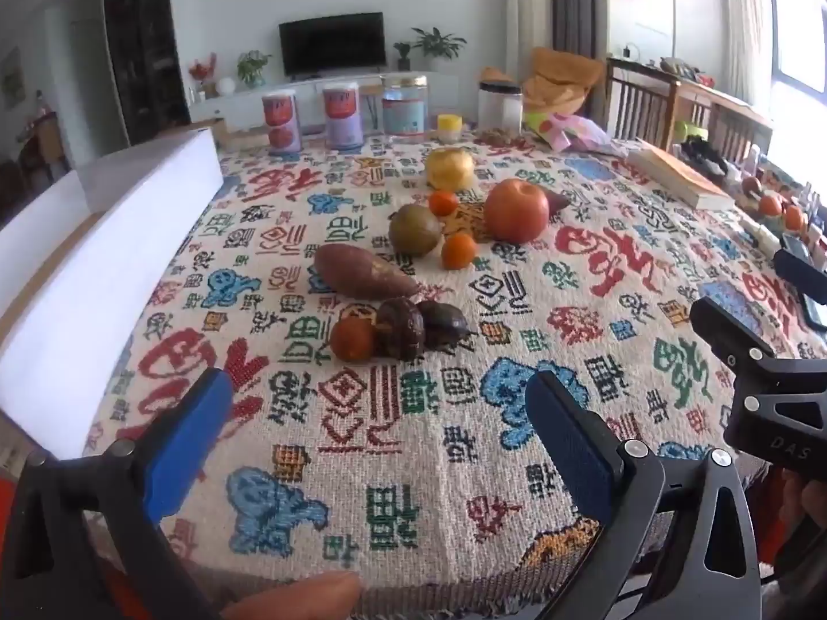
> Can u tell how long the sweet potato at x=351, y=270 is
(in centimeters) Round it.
9 cm
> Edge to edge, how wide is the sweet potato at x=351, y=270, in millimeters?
37 mm
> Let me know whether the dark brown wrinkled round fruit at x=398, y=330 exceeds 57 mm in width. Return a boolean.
false
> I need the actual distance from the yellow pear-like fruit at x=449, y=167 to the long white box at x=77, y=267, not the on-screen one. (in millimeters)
406 mm
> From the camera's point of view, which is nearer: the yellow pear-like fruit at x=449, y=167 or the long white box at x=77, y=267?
the long white box
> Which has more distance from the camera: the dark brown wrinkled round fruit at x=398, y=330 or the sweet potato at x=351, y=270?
the sweet potato
